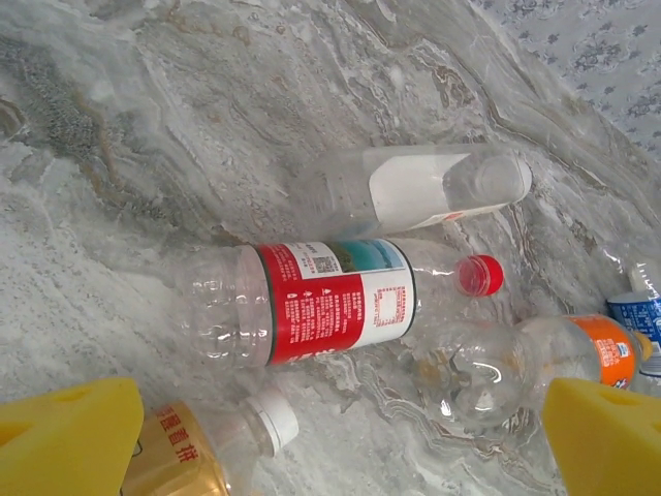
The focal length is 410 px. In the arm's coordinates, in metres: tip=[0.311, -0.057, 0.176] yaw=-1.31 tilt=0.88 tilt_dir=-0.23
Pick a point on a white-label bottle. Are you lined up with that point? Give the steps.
White-label bottle: at (423, 186)
Where the gripper would land if it went straight down: (201, 385)
Offset right in the image ≈ 0.118 m
Offset up in the image ≈ 0.124 m
Image right, in the arm's axes = (cos(yaw), sin(yaw)) = (cos(-1.31), sin(-1.31)) = (0.258, -0.966)
Image up, in the arm's axes = (-sin(yaw), cos(yaw)) = (0.966, 0.258)
Move = offset right × image right + offset up × image up = 0.118 × (0.258, -0.966) + 0.124 × (0.966, 0.258) = (0.150, -0.082) m
Target = tip + move = (0.311, -0.057) + (0.150, -0.082) = (0.461, -0.139) m
Length of the move = √(0.150² + (-0.082)²) = 0.171 m
Lined up (within 0.02 m)? 0.171 ≥ 0.02, so no
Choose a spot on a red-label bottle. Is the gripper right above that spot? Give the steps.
Red-label bottle: at (331, 304)
Where the gripper would land if it went straight down: (201, 385)
Offset right in the image ≈ 0.050 m
Offset up in the image ≈ 0.041 m
Image right, in the arm's axes = (cos(yaw), sin(yaw)) = (cos(-1.31), sin(-1.31)) = (0.258, -0.966)
Image up, in the arm's axes = (-sin(yaw), cos(yaw)) = (0.966, 0.258)
Move = offset right × image right + offset up × image up = 0.050 × (0.258, -0.966) + 0.041 × (0.966, 0.258) = (0.053, -0.038) m
Target = tip + move = (0.311, -0.057) + (0.053, -0.038) = (0.364, -0.095) m
Length of the move = √(0.053² + (-0.038)²) = 0.065 m
Lined up (within 0.02 m)? 0.065 ≥ 0.02, so no
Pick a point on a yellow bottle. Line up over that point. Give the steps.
Yellow bottle: at (197, 455)
Where the gripper would land if it went straight down: (201, 385)
Offset right in the image ≈ -0.011 m
Offset up in the image ≈ -0.026 m
Image right, in the arm's axes = (cos(yaw), sin(yaw)) = (cos(-1.31), sin(-1.31)) = (0.258, -0.966)
Image up, in the arm's axes = (-sin(yaw), cos(yaw)) = (0.966, 0.258)
Move = offset right × image right + offset up × image up = -0.011 × (0.258, -0.966) + (-0.026) × (0.966, 0.258) = (-0.028, 0.004) m
Target = tip + move = (0.311, -0.057) + (-0.028, 0.004) = (0.283, -0.053) m
Length of the move = √((-0.028)² + 0.004²) = 0.028 m
Lined up already (within 0.02 m)? 0.028 ≥ 0.02, so no
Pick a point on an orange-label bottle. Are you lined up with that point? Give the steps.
Orange-label bottle: at (537, 357)
Where the gripper would land if it went straight down: (201, 385)
Offset right in the image ≈ 0.222 m
Offset up in the image ≈ 0.016 m
Image right, in the arm's axes = (cos(yaw), sin(yaw)) = (cos(-1.31), sin(-1.31)) = (0.258, -0.966)
Image up, in the arm's axes = (-sin(yaw), cos(yaw)) = (0.966, 0.258)
Move = offset right × image right + offset up × image up = 0.222 × (0.258, -0.966) + 0.016 × (0.966, 0.258) = (0.073, -0.210) m
Target = tip + move = (0.311, -0.057) + (0.073, -0.210) = (0.384, -0.267) m
Length of the move = √(0.073² + (-0.210)²) = 0.222 m
Lined up (within 0.02 m)? 0.222 ≥ 0.02, so no
